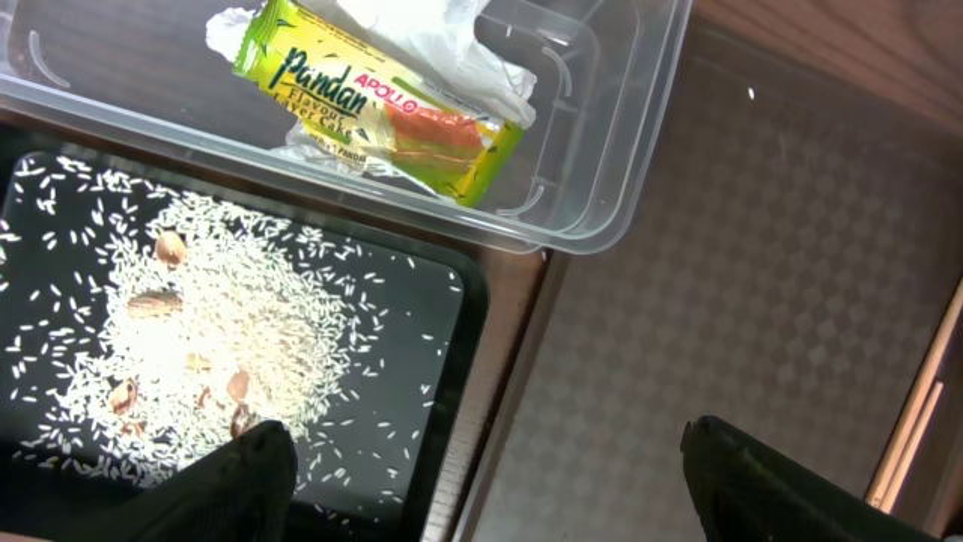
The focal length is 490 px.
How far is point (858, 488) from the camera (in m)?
0.328
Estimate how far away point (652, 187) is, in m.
0.301
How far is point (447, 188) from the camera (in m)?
0.257
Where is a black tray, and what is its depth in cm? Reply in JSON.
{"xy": [437, 309], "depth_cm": 28.9}
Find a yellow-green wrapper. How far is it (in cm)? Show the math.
Location: (376, 113)
Edges: (244, 41), (493, 179)
Apparent span = sqrt((493 - 244)^2 + (179 - 41)^2) = 285 px
True span ≈ 13.3 cm
Distance from the camera = focal length * true span / apparent span = 490 * 13.3 / 285 = 22.9 cm
